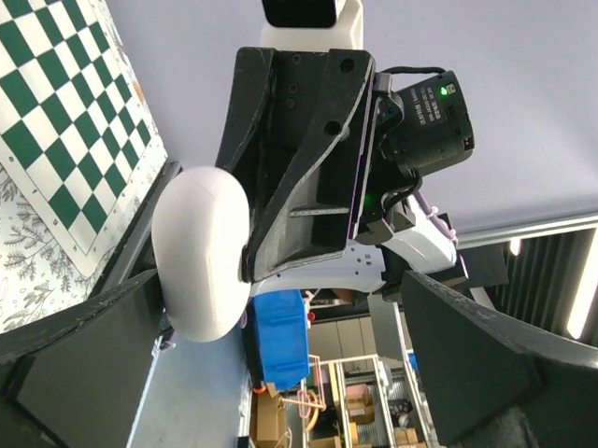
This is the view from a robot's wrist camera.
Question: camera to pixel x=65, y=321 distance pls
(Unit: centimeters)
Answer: About 9.0 cm

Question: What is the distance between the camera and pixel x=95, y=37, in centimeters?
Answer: About 54.3 cm

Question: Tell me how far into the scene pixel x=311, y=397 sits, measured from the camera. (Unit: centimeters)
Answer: About 404.1 cm

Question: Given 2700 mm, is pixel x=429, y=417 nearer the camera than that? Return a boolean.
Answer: False

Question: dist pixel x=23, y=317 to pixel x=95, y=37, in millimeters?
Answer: About 399 mm

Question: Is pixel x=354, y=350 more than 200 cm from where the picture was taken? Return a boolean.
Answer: True

